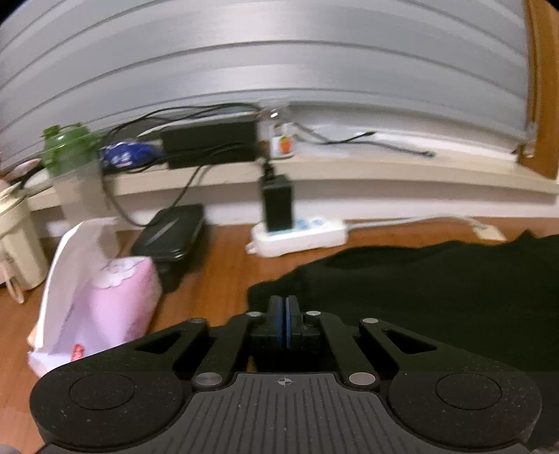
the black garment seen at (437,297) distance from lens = 23.8 centimeters
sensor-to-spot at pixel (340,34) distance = 32.5 centimeters
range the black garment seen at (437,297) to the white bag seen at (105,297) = 32.5 centimeters
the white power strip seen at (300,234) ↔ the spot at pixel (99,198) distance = 29.3 centimeters
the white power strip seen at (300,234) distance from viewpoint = 34.4 centimeters
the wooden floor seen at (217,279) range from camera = 31.1 centimeters
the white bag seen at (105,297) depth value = 18.8 centimeters
